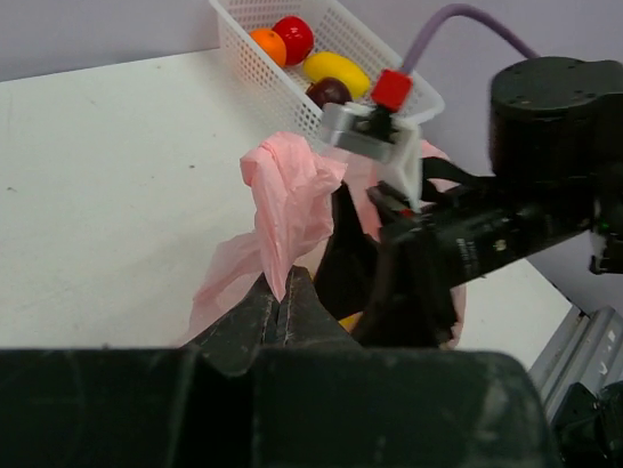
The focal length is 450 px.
How much distance separates the camera from the handle at column 290, row 194? [cm] Round it. Return JSON. -> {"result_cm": 13}
How far is it from the handle at column 290, row 194 over to point column 370, row 244? [cm] Round it. Return JSON. -> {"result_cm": 21}
For this photo, is point column 234, row 16 or point column 370, row 244 closer to the camera? Return JSON. -> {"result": "point column 370, row 244"}
I need the actual distance from point column 99, row 227 to point column 582, row 419, not the on-screen one. [cm] Round it. Return JSON. -> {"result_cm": 60}
Which of these is closer to the viewer: point column 99, row 227 or point column 391, row 43? Return JSON. -> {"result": "point column 99, row 227"}
What's the distance from my viewpoint to point column 232, row 178? [cm] Round it. Return JSON. -> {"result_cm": 60}
Distance of point column 242, row 79 from the lens? [cm] Round it. Return JSON. -> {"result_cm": 71}
